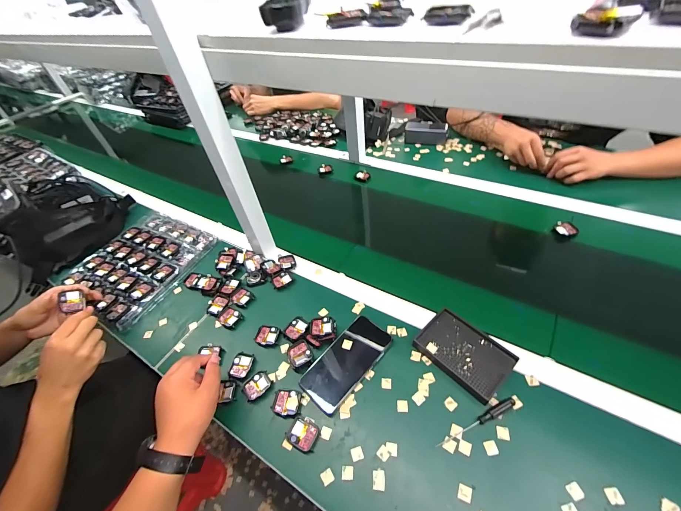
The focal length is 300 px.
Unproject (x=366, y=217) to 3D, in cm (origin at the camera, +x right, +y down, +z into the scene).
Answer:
(9.6, -14.2, 110.6)

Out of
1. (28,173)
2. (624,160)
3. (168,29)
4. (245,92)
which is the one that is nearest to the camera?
(168,29)

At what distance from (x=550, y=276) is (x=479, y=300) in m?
0.62

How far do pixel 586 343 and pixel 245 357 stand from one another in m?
0.57

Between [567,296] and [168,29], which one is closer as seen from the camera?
[168,29]

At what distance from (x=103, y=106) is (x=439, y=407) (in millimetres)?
2175

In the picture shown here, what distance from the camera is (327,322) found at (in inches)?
21.12

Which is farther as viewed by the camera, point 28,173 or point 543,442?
point 28,173

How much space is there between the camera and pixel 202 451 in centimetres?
103.9

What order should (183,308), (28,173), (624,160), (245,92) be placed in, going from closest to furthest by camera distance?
(183,308)
(624,160)
(28,173)
(245,92)

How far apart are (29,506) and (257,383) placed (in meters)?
0.37

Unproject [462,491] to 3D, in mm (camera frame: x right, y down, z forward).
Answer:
(155, 302, 379)

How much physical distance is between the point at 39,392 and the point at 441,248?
4.163 ft

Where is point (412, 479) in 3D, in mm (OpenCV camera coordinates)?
(96, 299, 396)

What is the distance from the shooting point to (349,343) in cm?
51.5

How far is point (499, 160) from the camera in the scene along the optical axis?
0.86m

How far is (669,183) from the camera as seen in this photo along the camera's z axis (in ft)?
2.49

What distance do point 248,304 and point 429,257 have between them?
935 mm

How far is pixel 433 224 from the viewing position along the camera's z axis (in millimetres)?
1298

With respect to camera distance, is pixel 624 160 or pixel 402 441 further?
pixel 624 160

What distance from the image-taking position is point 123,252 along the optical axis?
2.380 ft

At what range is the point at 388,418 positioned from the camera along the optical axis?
0.45 meters

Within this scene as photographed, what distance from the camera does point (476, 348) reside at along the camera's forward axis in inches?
18.99
